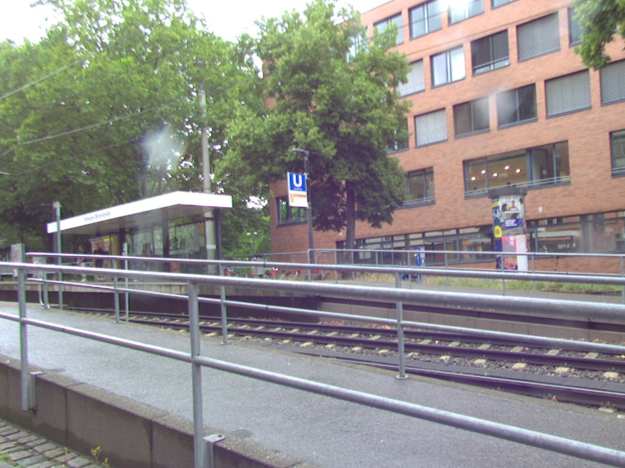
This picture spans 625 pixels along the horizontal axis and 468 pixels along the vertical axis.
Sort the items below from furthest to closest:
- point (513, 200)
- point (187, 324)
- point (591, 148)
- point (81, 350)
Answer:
point (591, 148) > point (513, 200) > point (187, 324) > point (81, 350)

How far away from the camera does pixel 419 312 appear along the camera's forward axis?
40.9 feet

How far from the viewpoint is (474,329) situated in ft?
37.2

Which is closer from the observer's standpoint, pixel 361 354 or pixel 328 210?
pixel 361 354

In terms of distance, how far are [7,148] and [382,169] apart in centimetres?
2160

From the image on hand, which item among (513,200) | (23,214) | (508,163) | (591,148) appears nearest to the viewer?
(513,200)

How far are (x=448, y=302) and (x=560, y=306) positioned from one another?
250 cm

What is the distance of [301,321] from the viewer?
15.5 meters

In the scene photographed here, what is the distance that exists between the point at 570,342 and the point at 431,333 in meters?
3.42

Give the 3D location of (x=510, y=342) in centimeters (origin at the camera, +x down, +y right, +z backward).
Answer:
(198, 374, -970)

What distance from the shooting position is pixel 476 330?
11268mm

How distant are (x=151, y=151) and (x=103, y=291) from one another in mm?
11295

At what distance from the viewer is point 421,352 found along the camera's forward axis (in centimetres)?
921

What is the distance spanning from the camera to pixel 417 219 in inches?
1279

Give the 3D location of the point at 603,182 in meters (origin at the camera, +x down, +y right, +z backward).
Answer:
(-2.46, 14.13, -25.08)

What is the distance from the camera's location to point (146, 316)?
61.0ft

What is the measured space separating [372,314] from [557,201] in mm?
17645

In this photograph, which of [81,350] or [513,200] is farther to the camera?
[513,200]

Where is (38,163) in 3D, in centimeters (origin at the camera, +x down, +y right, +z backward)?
(-328, -1319, -2781)

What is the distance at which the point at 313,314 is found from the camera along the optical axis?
15.2 meters

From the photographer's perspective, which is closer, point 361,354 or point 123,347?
point 123,347

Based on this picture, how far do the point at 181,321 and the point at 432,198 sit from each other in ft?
84.5

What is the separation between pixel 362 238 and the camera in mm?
35468
